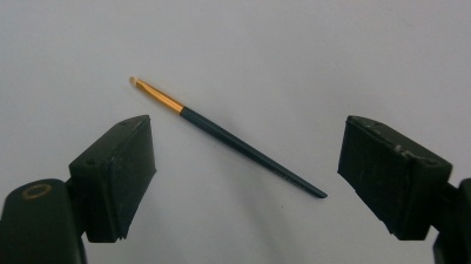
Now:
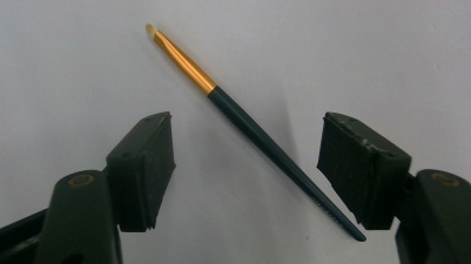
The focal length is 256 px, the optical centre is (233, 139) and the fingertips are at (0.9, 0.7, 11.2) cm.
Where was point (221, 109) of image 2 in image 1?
[192, 122]
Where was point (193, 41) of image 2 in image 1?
[164, 82]
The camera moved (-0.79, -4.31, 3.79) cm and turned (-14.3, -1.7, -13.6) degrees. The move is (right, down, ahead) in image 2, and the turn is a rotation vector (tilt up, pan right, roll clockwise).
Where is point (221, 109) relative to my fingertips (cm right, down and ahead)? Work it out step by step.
Match in image 1: (192, 122)
Lens distortion: small
With the camera's turn undone = (192, 122) rotated by (14.3, 1.7, 13.6) degrees = (211, 47)
Shift in y = 47 - 109 = -62 px
Pixels from centre = 47 - 139 = -92 px
Depth = (focal length · move down - pixels from centre · move ahead) / shift = (256 · (-4.31) - (-92) · 3.79) / (-62) = (-1103.36 - (-348.68)) / (-62) = -754.68 / (-62) = 12.2 cm
Right of the camera = (x - centre x) · depth / focal length = (221 - 233) · 12.2 / 256 = -0.6 cm
Down from the camera = (y - centre y) · depth / focal length = (109 - 139) · 12.2 / 256 = -1.4 cm
Offset = (right, down, depth) - fingertips = (-0.6, -1.4, 12.2) - (0.9, 0.7, 11.2) = (-1.5, -2.1, 1.0) cm
Between the fingers? maybe
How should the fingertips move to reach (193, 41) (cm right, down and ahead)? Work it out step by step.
Match in image 1: (164, 82)
Lens distortion: small
With the camera's turn undone = (164, 82) rotated by (14.3, 1.7, 13.6) degrees = (190, -5)
Shift in y = -5 - 41 = -46 px
Pixels from centre = -5 - 139 = -144 px
Depth = (focal length · move down - pixels from centre · move ahead) / shift = (256 · (-4.31) - (-144) · 3.79) / (-46) = (-1103.36 - (-545.76)) / (-46) = -557.6 / (-46) = 12.1 cm
Right of the camera = (x - centre x) · depth / focal length = (193 - 233) · 12.1 / 256 = -1.9 cm
Down from the camera = (y - centre y) · depth / focal length = (41 - 139) · 12.1 / 256 = -4.6 cm
Offset = (right, down, depth) - fingertips = (-1.9, -4.6, 12.1) - (0.9, 0.7, 11.2) = (-2.8, -5.3, 0.9) cm
Between the fingers? no
